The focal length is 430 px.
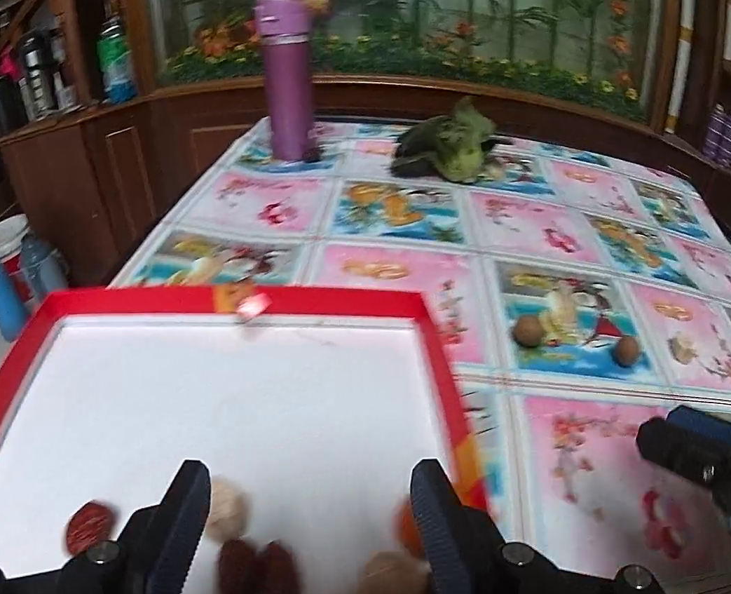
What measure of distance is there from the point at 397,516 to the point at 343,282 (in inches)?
7.54

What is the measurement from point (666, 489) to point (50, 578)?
0.29 meters

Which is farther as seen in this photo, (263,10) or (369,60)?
(369,60)

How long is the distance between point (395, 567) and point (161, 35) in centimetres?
158.4

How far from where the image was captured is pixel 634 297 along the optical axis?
349mm

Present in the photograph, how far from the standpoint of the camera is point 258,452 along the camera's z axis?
199 mm

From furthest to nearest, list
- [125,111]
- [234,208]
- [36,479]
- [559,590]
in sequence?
1. [125,111]
2. [234,208]
3. [36,479]
4. [559,590]

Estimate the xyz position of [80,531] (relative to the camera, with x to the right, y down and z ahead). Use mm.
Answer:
(-118, 96, 132)

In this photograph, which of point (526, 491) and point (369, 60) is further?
point (369, 60)

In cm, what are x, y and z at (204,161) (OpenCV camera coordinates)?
(-53.4, -48.1, 136.1)

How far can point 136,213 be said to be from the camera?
54.99 inches

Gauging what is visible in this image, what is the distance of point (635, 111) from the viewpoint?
1.23 m

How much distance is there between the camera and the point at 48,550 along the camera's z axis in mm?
132

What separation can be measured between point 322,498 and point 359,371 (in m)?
0.09

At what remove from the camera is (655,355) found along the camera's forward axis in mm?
289

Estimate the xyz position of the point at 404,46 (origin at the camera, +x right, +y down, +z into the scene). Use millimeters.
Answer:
(148, -814, 1228)

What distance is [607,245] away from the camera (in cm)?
41.9

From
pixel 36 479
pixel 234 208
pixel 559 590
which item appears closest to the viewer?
pixel 559 590

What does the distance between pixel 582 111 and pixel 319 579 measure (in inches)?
58.76

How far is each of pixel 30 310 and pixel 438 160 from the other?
5.367ft

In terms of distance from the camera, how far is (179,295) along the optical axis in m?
0.26

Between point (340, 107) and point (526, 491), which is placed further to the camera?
point (340, 107)

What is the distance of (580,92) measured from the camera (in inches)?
48.96
